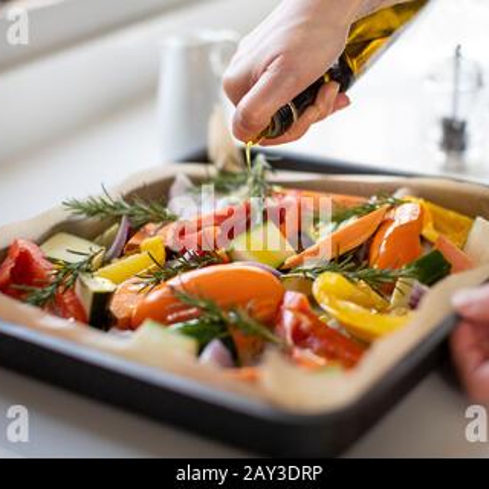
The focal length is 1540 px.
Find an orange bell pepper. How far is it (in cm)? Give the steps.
Position in the image: (214, 289)
Endpoints: (136, 304), (281, 284)
Apparent size = √((281 - 136)² + (304 - 284)²) = 146 px
Real size ≈ 9.7 cm
Distance = focal length × real size / apparent size = 1540 × 9.7 / 146 = 102.3 cm
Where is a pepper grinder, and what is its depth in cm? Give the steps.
Position in the image: (454, 107)
Endpoints: (451, 170), (459, 45)
Apparent size = √((459 - 451)² + (170 - 45)²) = 125 px
Real size ≈ 11.5 cm
Distance = focal length × real size / apparent size = 1540 × 11.5 / 125 = 141.7 cm
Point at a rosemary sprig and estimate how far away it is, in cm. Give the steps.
Position in the image: (350, 271)
Endpoints: (284, 274), (410, 275)
Apparent size = √((410 - 284)² + (275 - 274)²) = 126 px
Real size ≈ 8.5 cm
Distance = focal length × real size / apparent size = 1540 × 8.5 / 126 = 103.9 cm
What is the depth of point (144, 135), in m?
1.550
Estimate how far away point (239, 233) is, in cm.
112.7
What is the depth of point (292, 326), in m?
0.987
